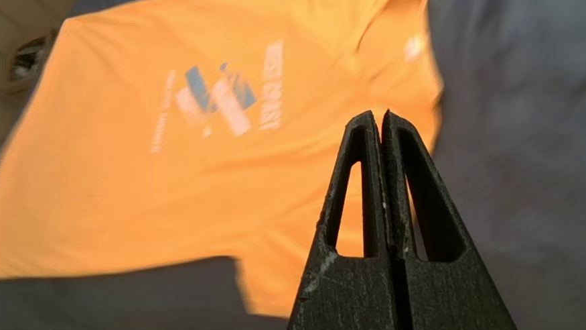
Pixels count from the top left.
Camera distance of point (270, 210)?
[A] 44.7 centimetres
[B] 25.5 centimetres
A
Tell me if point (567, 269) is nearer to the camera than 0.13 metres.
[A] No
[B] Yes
A
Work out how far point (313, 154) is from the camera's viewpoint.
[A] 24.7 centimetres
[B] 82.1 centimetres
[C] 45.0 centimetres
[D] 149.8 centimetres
C
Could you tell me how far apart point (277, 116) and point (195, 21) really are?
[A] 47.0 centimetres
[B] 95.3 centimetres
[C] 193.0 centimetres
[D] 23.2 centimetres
D
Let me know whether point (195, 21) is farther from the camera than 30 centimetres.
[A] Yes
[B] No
A
